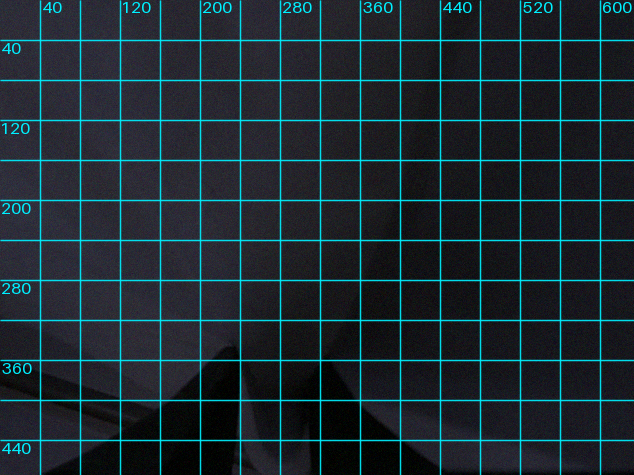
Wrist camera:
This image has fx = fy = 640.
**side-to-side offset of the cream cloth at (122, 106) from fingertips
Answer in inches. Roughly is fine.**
Left: 1 inch.

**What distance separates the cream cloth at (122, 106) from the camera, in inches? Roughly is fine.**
4 inches.

